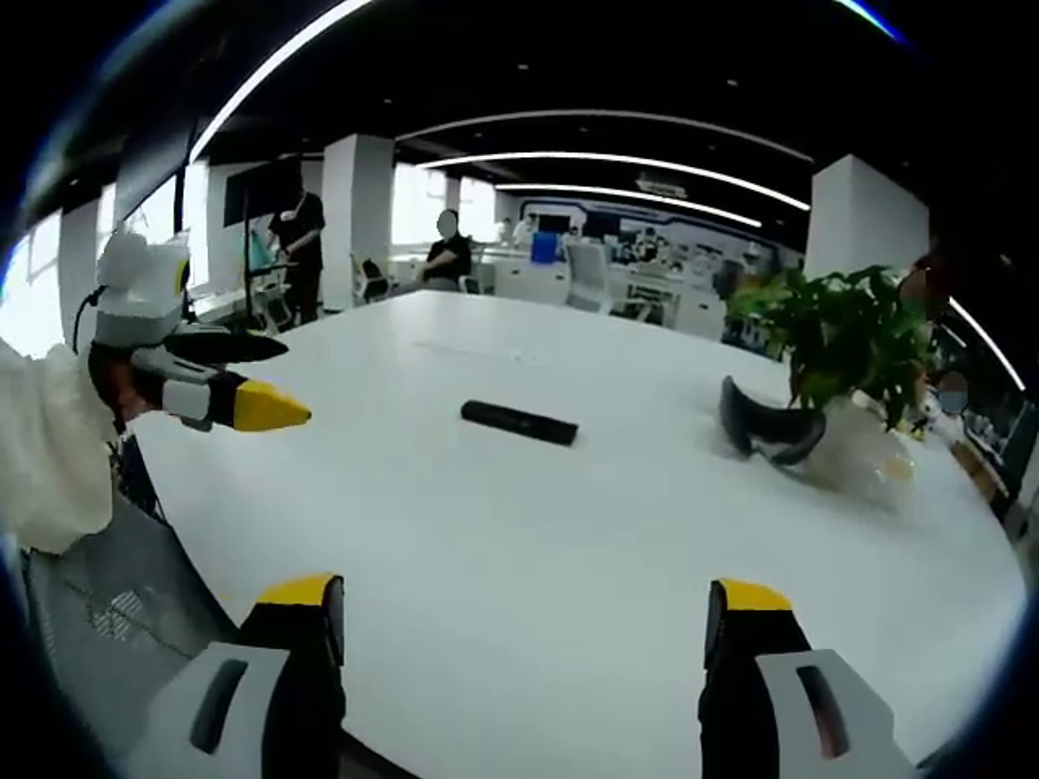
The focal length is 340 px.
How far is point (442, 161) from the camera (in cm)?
400.7
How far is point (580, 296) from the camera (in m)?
2.178
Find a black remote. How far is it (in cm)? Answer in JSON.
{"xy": [510, 421], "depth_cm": 42.8}
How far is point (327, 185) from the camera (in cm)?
299.1
